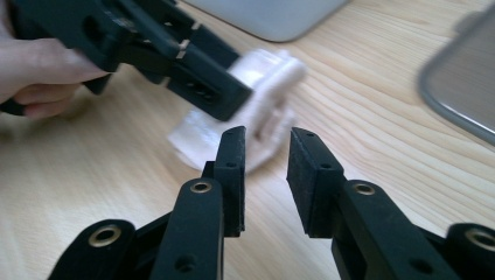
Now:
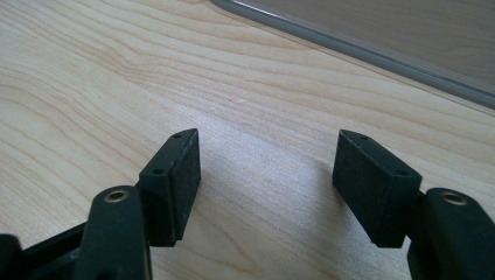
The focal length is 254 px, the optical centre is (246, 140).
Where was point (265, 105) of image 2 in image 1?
out of view
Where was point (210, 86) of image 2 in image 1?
[443, 202]
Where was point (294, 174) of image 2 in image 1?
out of view
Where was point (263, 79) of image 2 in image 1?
out of view
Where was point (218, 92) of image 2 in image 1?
[453, 211]
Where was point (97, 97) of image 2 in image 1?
hidden
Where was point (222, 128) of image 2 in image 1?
hidden
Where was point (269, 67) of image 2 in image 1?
out of view
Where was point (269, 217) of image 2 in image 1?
out of view
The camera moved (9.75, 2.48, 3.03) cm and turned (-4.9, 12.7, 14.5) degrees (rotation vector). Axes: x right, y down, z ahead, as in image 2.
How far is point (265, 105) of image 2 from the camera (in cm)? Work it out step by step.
Match in image 1: out of view, so can't triangulate
Depth by eye ~ 12.4 cm
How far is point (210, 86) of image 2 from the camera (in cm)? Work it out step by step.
Match in image 1: (443, 202)
Lens distortion: small
Corrected for the turn = (443, 202) rotated by (4.9, -12.7, -14.5) degrees = (369, 136)
Shift in x = 369 - 210 = 159 px
Pixels from centre = 369 - 246 = 123 px
Depth = (focal length * move right - pixels from centre * move ahead) / shift = (254 * 9.75 - 123 * 3.03) / 159 = (2476.5 - 372.69) / 159 = 2103.81 / 159 = 13.2 cm
